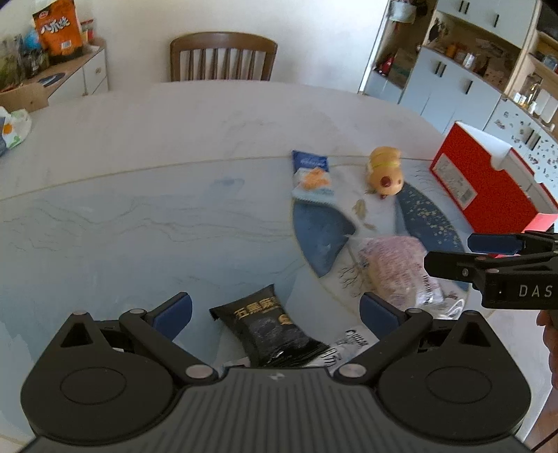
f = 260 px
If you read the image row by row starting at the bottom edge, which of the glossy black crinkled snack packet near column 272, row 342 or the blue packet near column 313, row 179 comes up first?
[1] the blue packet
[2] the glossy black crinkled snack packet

2

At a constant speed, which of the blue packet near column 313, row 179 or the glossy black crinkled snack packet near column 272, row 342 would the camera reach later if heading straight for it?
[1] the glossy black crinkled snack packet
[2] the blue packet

2

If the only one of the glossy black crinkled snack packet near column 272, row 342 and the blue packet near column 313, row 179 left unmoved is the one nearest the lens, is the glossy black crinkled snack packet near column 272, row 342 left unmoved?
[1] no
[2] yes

2

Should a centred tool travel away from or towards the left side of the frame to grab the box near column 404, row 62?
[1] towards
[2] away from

2

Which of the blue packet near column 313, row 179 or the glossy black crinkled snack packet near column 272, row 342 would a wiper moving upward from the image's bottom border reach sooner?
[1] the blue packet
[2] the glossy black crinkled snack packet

2

